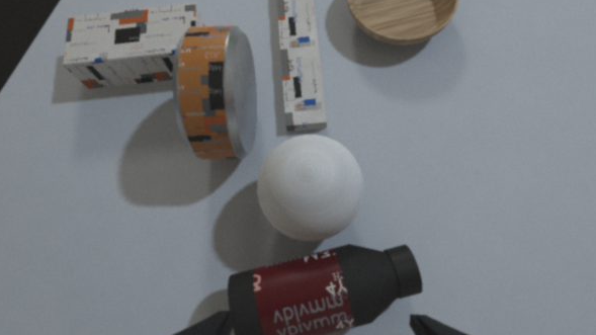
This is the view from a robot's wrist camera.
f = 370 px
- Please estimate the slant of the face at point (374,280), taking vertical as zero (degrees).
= 63
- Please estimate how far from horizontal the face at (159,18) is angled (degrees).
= 0
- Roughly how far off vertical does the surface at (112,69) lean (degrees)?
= 0
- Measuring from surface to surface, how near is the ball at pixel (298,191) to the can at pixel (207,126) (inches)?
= 0.6
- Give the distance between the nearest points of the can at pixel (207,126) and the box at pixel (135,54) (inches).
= 0.3
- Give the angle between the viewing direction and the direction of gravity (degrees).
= 20
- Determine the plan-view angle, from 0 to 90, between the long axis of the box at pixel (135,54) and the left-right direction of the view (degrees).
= 5
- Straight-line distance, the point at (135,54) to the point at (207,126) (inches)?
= 4.2
